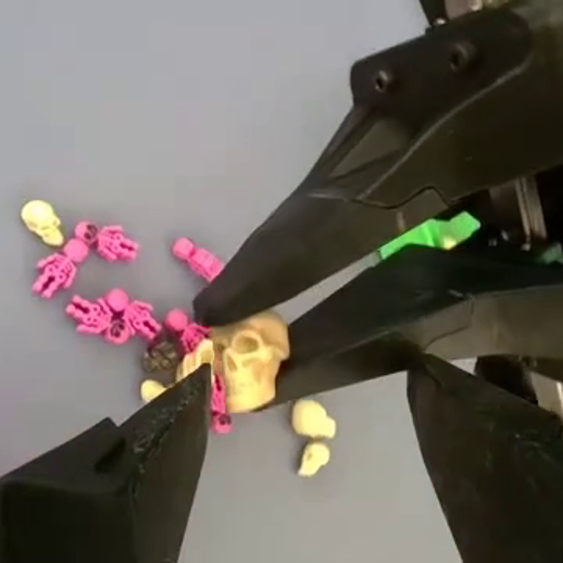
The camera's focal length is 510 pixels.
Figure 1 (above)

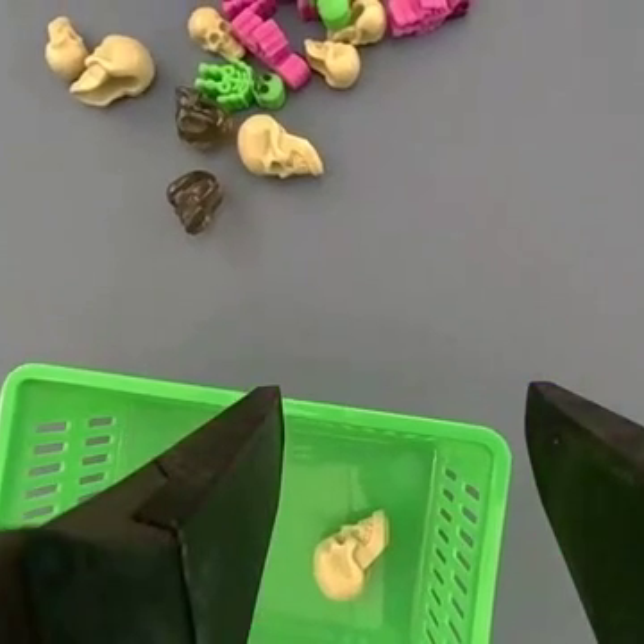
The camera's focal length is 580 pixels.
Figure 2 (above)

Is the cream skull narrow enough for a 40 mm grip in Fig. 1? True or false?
True.
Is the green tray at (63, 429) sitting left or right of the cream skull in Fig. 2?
Left.
